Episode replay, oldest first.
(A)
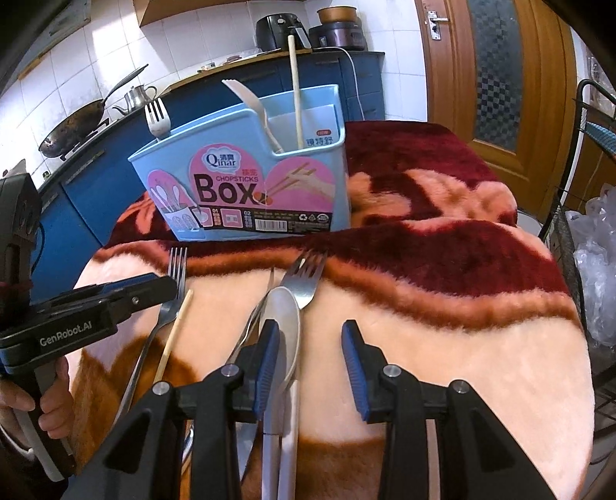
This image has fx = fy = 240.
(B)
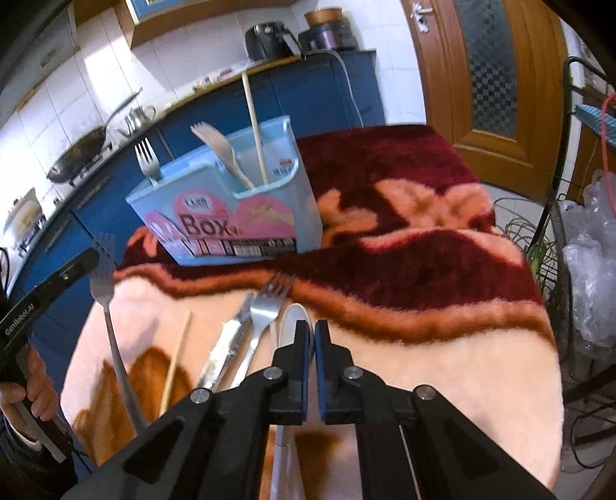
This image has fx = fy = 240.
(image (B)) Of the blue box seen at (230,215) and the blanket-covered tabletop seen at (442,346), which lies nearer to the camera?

Depth-wise, of the blue box seen at (230,215) and the blanket-covered tabletop seen at (442,346), the nearer is the blanket-covered tabletop.

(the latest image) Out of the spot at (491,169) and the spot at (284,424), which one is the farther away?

In terms of distance to the camera, between the spot at (491,169) and the spot at (284,424) the larger belongs to the spot at (491,169).

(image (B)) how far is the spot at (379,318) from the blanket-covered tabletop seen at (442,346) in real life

The estimated distance from the spot at (379,318) to the blanket-covered tabletop seen at (442,346) is 4.7 cm.

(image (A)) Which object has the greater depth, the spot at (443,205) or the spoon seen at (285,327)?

In terms of distance to the camera, between the spot at (443,205) and the spoon seen at (285,327) the larger belongs to the spot at (443,205).

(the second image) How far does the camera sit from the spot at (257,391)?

The range from the camera to the spot at (257,391) is 6.9 cm.

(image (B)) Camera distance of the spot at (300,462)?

The camera depth at the spot at (300,462) is 10.1 cm.

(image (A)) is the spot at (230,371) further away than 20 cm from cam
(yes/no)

no

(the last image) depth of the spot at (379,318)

The camera depth at the spot at (379,318) is 14.9 cm.

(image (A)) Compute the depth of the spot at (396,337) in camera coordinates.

The estimated depth of the spot at (396,337) from the camera is 11.8 cm.

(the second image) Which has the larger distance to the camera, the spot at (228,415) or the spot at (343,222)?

When the spot at (228,415) and the spot at (343,222) are compared by camera distance, the farther is the spot at (343,222).

